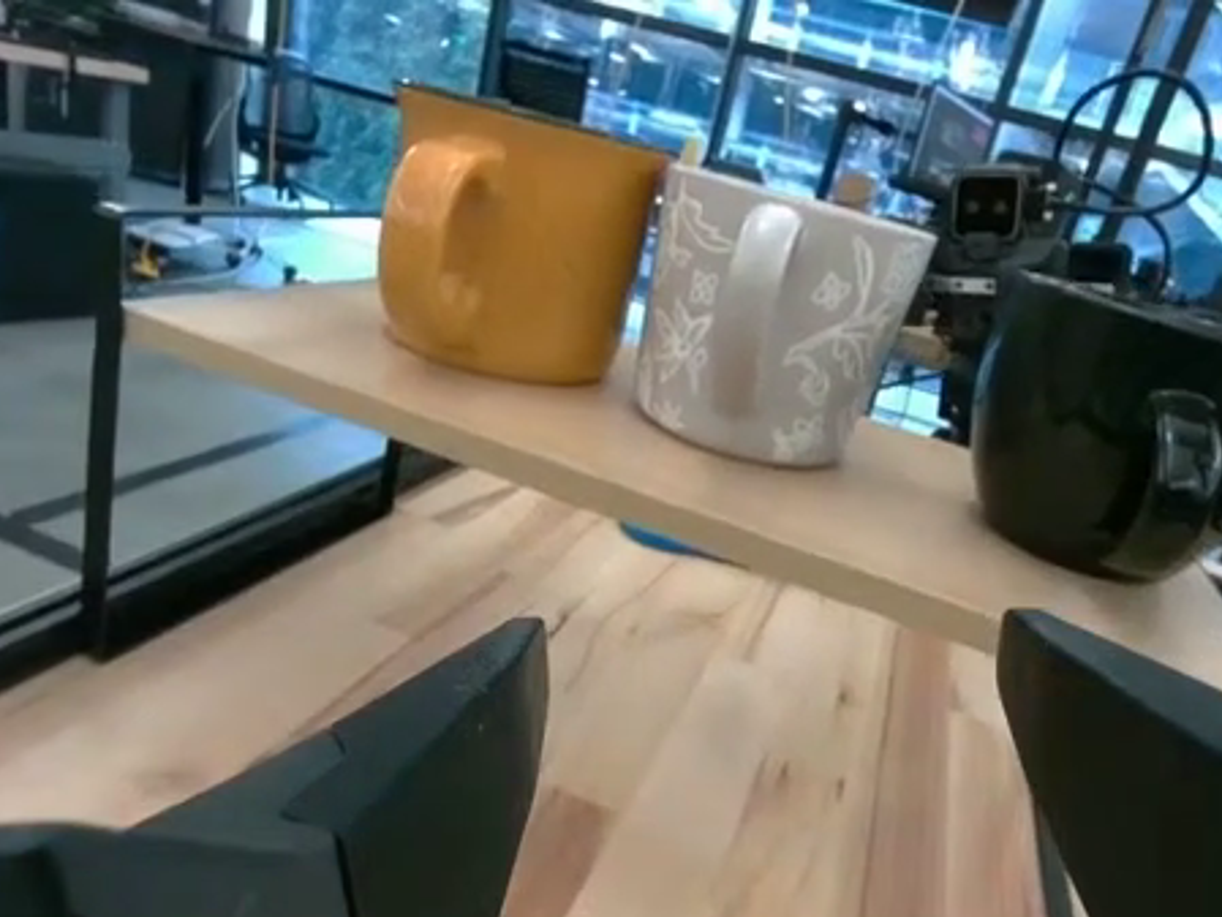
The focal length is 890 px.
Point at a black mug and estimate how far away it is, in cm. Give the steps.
Position in the image: (1144, 417)
Edge pixels: (1104, 574), (1173, 311)
Size in pixels = √((1173 - 1104)² + (574 - 311)²) = 272 px
Real size ≈ 8.4 cm
Depth = focal length · real size / size in pixels = 890 · 8.4 / 272 = 27.5 cm
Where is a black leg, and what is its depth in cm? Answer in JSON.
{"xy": [110, 289], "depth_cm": 30.1}
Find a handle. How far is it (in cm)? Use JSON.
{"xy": [738, 341], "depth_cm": 26.3}
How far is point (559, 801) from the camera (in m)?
0.346
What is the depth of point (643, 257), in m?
0.341
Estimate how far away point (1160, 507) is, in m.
0.252
